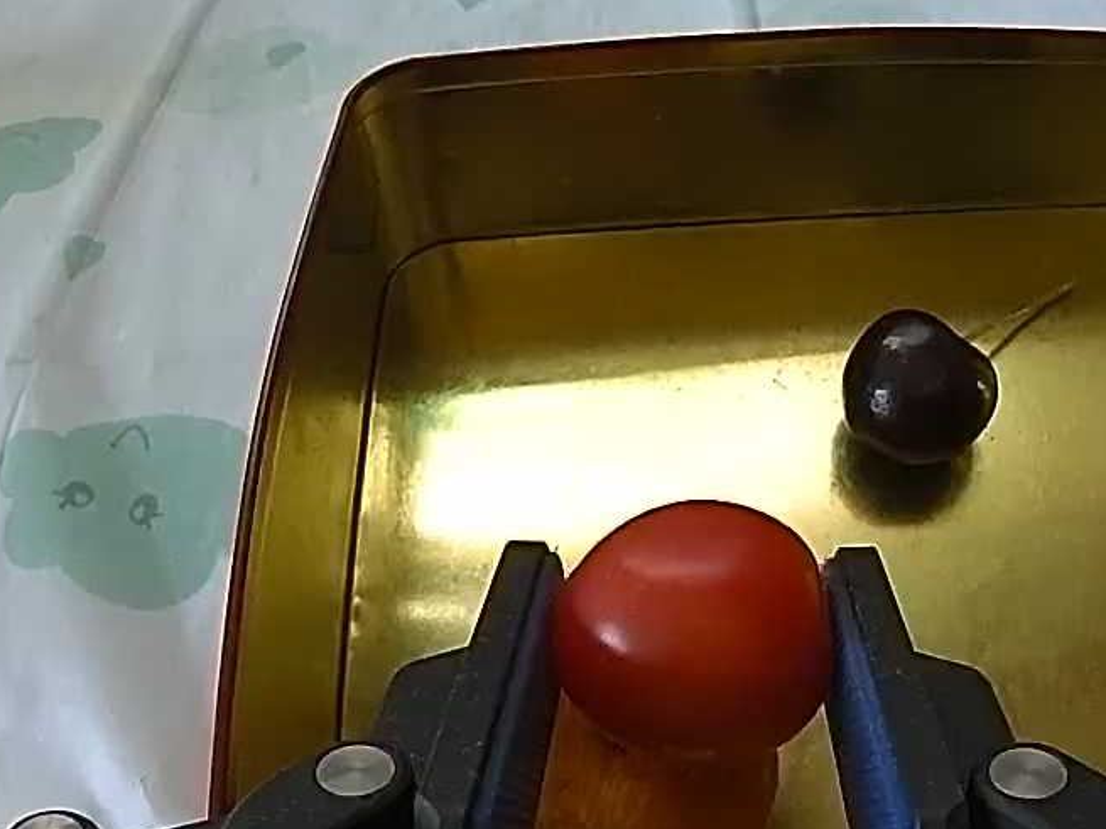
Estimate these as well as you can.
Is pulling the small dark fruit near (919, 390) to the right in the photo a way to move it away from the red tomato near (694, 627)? Yes
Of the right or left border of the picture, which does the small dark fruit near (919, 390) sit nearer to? Right
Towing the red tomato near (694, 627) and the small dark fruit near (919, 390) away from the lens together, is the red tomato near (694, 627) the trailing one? Yes
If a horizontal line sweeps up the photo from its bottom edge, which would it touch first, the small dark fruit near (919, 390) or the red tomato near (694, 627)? The red tomato
